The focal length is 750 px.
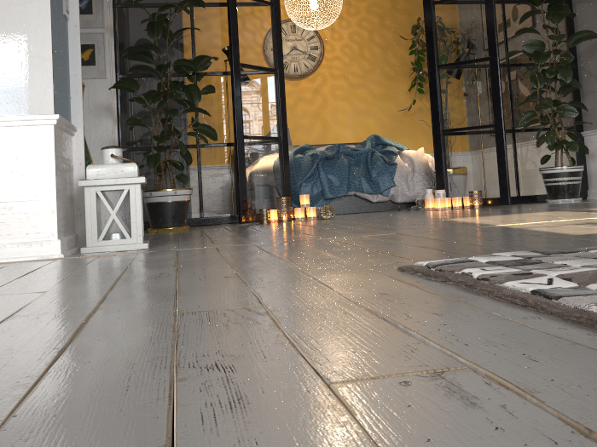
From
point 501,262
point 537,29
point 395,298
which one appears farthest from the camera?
point 537,29

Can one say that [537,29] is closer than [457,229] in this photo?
No

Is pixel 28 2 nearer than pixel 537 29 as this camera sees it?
Yes

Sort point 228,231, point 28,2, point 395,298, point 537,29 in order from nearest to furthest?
point 395,298, point 28,2, point 228,231, point 537,29

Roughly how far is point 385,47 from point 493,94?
321cm

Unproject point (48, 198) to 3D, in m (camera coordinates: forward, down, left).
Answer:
(3.19, -0.11, 1.03)

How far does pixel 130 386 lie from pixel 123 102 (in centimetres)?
533

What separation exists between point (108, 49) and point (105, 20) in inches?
9.0

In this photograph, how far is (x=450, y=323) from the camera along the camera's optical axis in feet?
3.57

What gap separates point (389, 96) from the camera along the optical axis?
8.99 meters

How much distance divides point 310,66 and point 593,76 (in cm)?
352

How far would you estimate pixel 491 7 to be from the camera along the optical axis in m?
5.93

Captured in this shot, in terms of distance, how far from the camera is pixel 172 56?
5986 millimetres

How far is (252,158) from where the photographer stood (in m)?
5.77

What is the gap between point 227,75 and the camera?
6054 mm

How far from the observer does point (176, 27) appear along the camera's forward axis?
5981 mm

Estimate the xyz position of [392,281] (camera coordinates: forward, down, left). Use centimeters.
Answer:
(165, 12, -20)

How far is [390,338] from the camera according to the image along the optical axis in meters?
1.03

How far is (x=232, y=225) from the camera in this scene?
229 inches

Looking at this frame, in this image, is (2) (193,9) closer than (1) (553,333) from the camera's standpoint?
No

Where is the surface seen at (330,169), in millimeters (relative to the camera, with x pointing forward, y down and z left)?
(6649, -474, -282)

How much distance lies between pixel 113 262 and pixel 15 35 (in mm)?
1110

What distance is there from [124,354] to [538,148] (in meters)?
5.97
